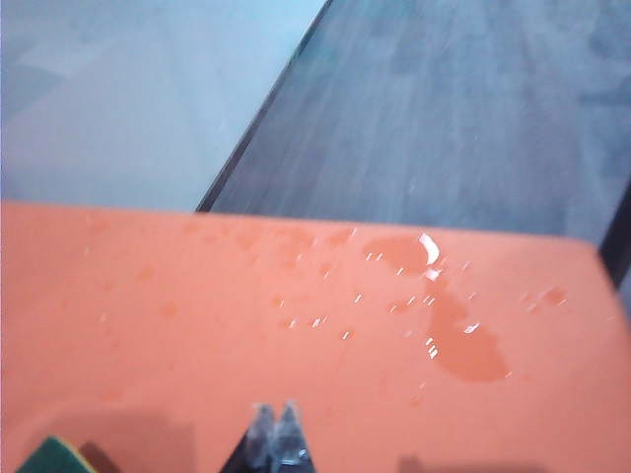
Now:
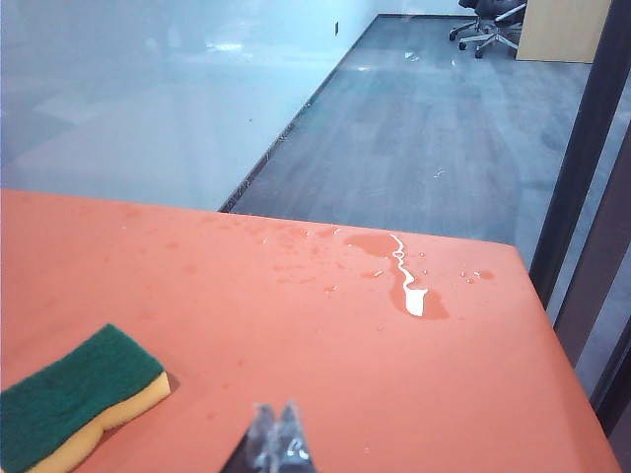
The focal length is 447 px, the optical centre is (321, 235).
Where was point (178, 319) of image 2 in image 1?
[151, 396]
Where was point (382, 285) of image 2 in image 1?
[415, 323]
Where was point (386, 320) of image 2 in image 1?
[424, 385]
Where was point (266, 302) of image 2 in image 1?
[263, 360]
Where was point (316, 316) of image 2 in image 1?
[330, 383]
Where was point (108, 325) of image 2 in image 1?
[50, 439]
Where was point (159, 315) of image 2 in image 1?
[127, 391]
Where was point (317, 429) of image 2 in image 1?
out of view
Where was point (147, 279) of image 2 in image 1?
[113, 331]
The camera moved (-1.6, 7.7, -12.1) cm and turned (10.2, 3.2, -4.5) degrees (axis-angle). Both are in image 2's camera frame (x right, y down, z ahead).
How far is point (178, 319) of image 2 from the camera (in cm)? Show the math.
In image 1: (151, 396)
Lens distortion: small
Corrected for the turn = (151, 396) rotated by (-10.2, -3.2, 4.5) degrees = (89, 482)
Parallax in y = 482 - 319 = 163 px
Pixels from centre = 482 - 235 = 247 px
Depth = (focal length * move down - pixels from centre * move ahead) / parallax = (447 * 7.7 - 247 * (-12.1)) / 163 = (3441.9 - (-2988.7)) / 163 = 6430.6 / 163 = 39.5 cm
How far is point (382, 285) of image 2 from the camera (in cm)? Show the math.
In image 1: (415, 323)
Lens distortion: small
Corrected for the turn = (415, 323) rotated by (-10.2, -3.2, 4.5) degrees = (383, 415)
Parallax in y = 415 - 285 = 130 px
Pixels from centre = 415 - 235 = 180 px
Depth = (focal length * move down - pixels from centre * move ahead) / parallax = (447 * 7.7 - 180 * (-12.1)) / 130 = (3441.9 - (-2178)) / 130 = 5619.9 / 130 = 43.2 cm
